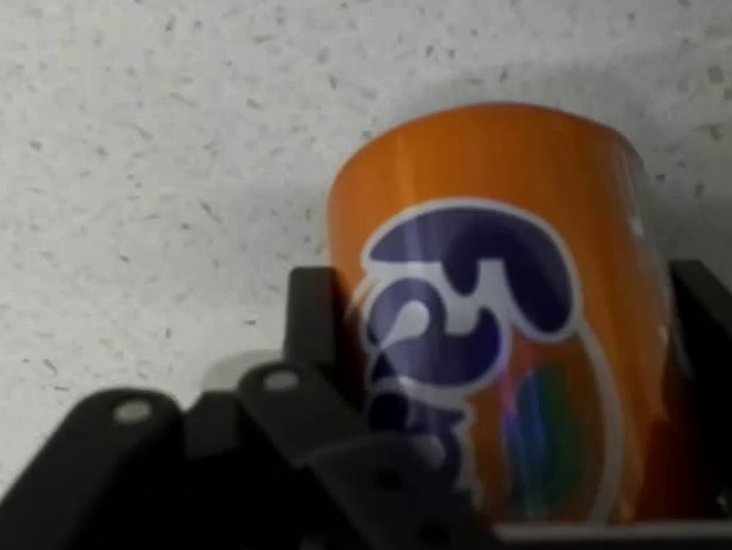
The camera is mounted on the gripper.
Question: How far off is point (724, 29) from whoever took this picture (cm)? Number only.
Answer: 18.0

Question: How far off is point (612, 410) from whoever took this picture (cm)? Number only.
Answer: 13.4

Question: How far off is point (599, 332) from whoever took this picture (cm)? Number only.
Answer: 13.8

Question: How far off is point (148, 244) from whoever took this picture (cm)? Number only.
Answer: 22.0

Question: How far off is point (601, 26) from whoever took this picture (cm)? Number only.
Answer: 18.0

